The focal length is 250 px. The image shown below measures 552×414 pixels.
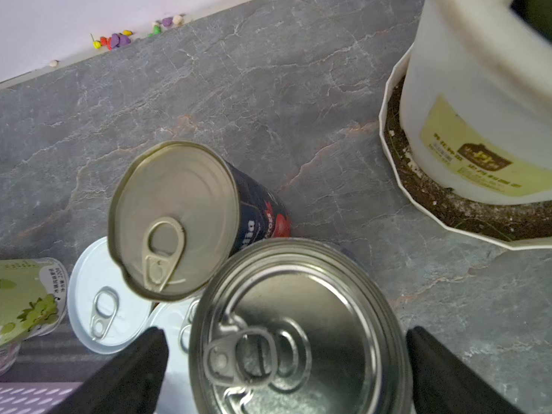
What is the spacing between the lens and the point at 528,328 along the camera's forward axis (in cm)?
16.3

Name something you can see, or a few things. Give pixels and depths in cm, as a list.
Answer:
- short white-topped tin [107,296]: 18.4 cm
- saucer [512,223]: 16.7 cm
- dull gold pull-tab lid [174,218]: 12.4 cm
- blue label [251,215]: 13.0 cm

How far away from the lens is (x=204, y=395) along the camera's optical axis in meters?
0.105

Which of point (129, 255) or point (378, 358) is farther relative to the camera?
point (129, 255)

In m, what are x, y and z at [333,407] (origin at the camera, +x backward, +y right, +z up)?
(-0.093, 0.021, -0.068)

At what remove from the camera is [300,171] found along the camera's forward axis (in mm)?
218

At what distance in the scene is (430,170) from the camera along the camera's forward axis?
0.568 ft

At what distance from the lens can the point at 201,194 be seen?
122 mm

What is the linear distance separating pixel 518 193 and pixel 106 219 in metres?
0.339

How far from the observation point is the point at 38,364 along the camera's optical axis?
269 mm

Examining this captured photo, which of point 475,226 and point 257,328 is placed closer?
point 257,328

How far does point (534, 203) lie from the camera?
16.6 centimetres

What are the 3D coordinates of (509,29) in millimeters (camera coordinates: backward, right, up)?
(-58, 57, 40)

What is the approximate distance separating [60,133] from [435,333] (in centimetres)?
42.6

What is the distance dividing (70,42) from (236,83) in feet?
0.726

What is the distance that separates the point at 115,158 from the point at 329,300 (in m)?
0.279

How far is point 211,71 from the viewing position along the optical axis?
0.257m

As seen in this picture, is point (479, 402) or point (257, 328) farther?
point (257, 328)
